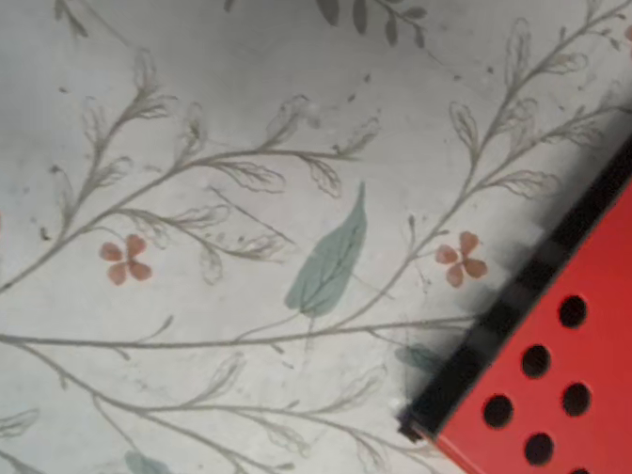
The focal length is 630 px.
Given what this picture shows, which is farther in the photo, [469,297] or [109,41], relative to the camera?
[469,297]

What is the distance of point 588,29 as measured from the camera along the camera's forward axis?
0.162 meters

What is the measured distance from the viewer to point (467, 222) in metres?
0.170

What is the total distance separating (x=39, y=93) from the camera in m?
0.152

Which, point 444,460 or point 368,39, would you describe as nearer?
point 368,39

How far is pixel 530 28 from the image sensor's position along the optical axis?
0.525 ft

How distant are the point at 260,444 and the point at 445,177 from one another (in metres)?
0.082

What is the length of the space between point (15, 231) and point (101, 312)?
0.027 metres

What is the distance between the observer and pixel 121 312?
0.165 m

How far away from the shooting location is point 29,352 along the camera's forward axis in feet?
0.541

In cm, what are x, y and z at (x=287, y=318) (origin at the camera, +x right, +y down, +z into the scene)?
(-0.7, 1.9, 17.0)

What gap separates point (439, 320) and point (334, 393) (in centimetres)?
3.4

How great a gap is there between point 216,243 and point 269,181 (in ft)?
0.064

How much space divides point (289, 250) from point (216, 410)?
4.3 cm

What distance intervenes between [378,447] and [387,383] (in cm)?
1.7

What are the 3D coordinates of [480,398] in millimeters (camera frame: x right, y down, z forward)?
(41, 37, 161)

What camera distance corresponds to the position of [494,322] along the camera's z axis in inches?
6.96

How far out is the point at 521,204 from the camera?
171mm

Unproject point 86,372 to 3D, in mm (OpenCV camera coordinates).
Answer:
(-57, 30, 167)

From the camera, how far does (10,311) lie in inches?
6.39
